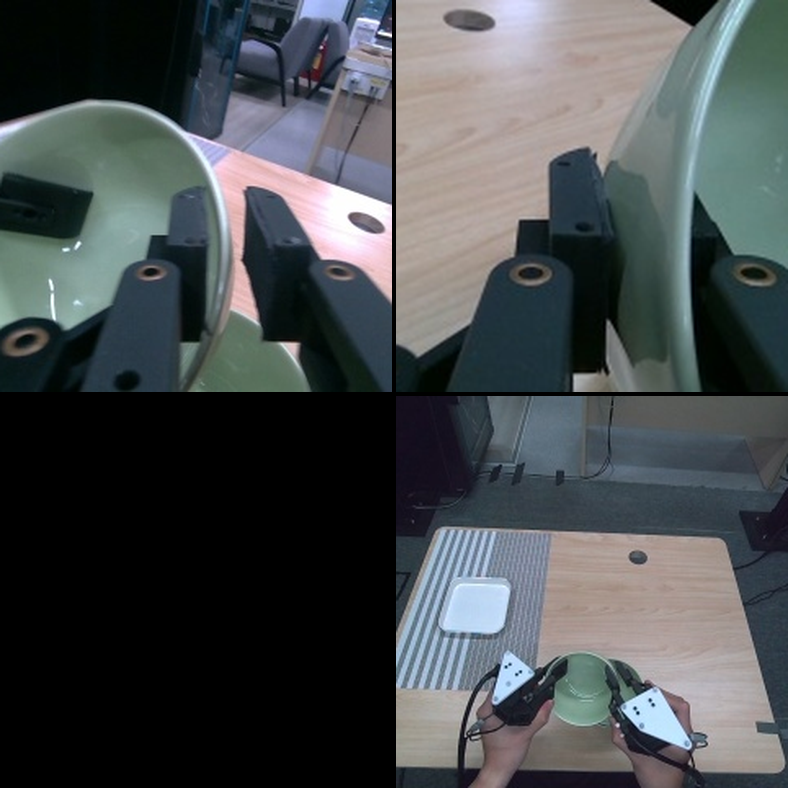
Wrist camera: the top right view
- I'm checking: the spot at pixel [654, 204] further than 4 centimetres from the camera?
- yes
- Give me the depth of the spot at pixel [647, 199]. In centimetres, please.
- 7.9 centimetres
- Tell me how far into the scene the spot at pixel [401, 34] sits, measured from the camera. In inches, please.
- 17.1 inches
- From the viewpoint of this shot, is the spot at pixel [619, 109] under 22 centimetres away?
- no
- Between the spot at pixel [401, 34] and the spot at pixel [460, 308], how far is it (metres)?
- 0.290 metres
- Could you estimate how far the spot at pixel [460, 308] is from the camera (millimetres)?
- 247 millimetres
